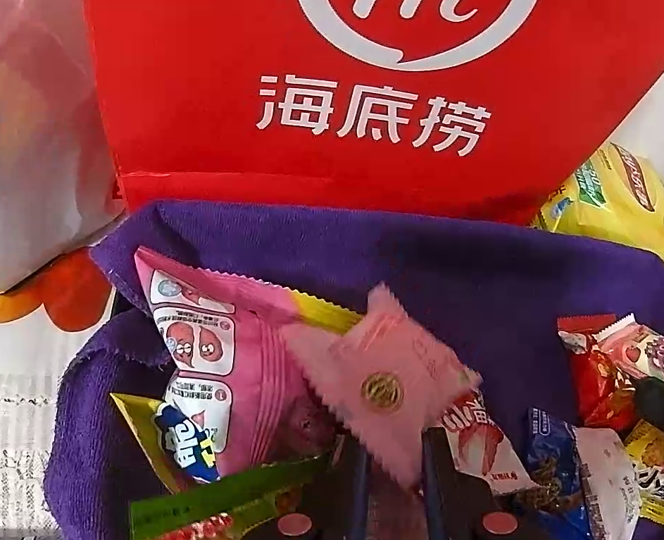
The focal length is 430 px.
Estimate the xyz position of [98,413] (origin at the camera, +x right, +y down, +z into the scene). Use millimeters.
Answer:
(-85, 47, 133)

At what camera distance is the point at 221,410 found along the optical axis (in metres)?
0.11

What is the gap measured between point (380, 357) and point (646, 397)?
114mm

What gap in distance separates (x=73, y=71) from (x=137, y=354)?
14.2 cm

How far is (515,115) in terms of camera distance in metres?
0.17

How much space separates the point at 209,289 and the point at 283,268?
0.07 m

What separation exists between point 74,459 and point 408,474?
0.12m

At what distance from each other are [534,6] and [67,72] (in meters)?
0.20

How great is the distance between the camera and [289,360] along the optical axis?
12.4 centimetres

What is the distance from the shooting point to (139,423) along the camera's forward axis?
0.12 meters

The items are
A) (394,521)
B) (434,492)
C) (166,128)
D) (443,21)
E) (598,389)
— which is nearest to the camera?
(434,492)

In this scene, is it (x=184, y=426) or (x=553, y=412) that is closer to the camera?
(x=184, y=426)

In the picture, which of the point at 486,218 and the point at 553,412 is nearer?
the point at 553,412

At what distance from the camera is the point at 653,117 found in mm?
292

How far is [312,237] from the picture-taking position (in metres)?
0.21

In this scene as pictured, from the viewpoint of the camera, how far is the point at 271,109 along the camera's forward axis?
164 millimetres

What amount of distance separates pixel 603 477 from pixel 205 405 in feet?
0.53

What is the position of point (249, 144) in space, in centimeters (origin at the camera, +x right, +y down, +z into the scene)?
(-3.6, -5.4, 17.8)

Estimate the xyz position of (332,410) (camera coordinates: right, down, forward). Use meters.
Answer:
(0.000, 0.038, 0.114)

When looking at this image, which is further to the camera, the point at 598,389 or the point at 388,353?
the point at 598,389

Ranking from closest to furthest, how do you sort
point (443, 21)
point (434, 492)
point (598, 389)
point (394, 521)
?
point (434, 492) < point (394, 521) < point (443, 21) < point (598, 389)

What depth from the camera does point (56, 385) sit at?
6.67 inches

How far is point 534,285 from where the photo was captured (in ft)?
0.76
